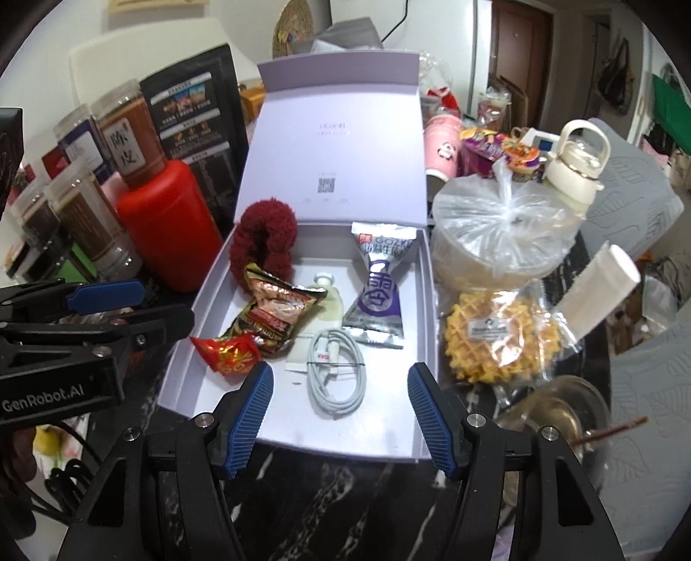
From the camera, how far is the surface at (x=378, y=111) in cm? Round it. around 29 cm
Is the surface at (x=250, y=332) less than 13 cm away from where the picture was taken? Write 1 for yes and 0 for no. 0
Say the depth of the surface at (x=488, y=136). Answer in cm. Round it. around 35 cm
Report the point-to-point distance between the surface at (x=372, y=359) and the surface at (x=392, y=312). Answer in cm. Round it. around 5 cm
So is the surface at (x=443, y=218) further from the camera than 50 cm, would you say? Write 1 for yes and 0 for no. 0
Let me know the depth of the surface at (x=171, y=155). Answer in cm. Round it. around 27 cm
Are the camera and the surface at (x=392, y=312) separated by more than 46 cm? Write 1 for yes and 0 for no. 0
Is the gap between the camera and the surface at (x=372, y=359) smaller than 40 cm? Write 1 for yes and 0 for no. 1
